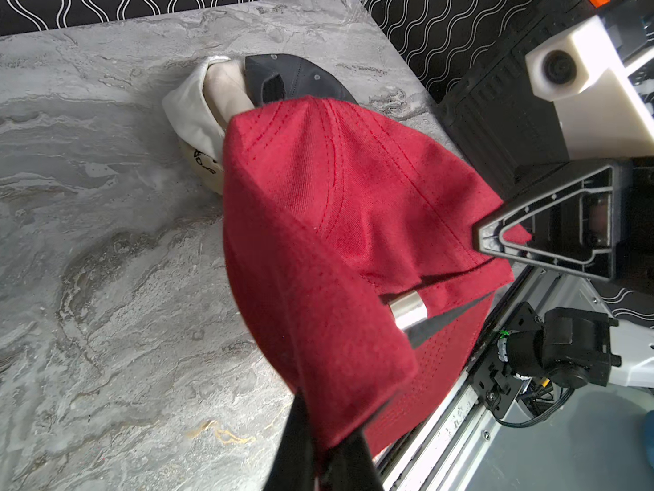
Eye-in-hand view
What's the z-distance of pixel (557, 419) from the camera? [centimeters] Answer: About 50.0 centimeters
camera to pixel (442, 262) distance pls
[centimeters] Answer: About 19.0 centimeters
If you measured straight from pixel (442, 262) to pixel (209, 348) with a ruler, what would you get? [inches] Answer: About 11.4 inches
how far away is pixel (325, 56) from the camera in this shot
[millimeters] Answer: About 584 millimeters
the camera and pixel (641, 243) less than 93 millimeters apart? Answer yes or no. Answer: No
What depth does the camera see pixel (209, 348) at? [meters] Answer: About 0.356 meters
